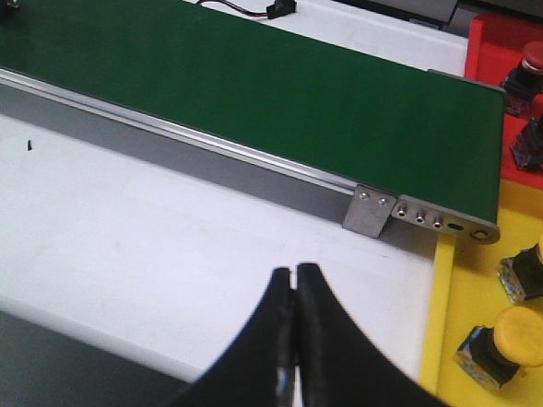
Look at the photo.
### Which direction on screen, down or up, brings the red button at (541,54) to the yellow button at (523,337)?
down

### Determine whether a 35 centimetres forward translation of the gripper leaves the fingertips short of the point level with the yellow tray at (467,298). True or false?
false

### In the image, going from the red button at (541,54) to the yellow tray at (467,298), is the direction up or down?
down

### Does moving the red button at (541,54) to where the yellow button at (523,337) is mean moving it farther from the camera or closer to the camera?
closer

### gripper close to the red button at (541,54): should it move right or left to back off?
left

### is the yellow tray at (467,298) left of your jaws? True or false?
false

